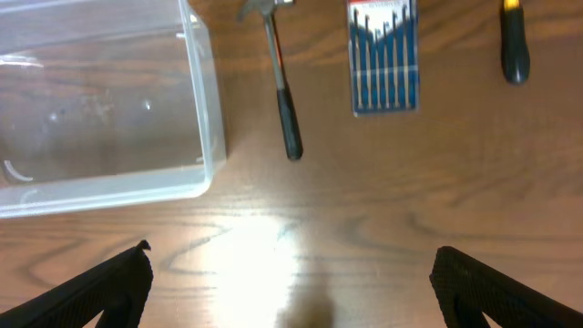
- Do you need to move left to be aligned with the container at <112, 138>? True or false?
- true
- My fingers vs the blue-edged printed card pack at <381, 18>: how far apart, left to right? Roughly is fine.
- About 98 mm to the right.
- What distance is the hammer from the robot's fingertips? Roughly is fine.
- Something like 253 mm.
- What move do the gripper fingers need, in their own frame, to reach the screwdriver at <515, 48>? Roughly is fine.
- 233 mm to the right, 53 mm up and 255 mm forward, relative to the hand.
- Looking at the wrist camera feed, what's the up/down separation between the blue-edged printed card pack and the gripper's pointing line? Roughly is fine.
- Go 81 mm up.
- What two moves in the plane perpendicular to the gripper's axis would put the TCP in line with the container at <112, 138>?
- The in-plane displacement from the gripper axis to the container at <112, 138> amounts to 214 mm to the left and 48 mm down.
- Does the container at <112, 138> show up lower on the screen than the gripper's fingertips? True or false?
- False.
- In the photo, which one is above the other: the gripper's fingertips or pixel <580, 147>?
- In the photo, pixel <580, 147> is above the gripper's fingertips.
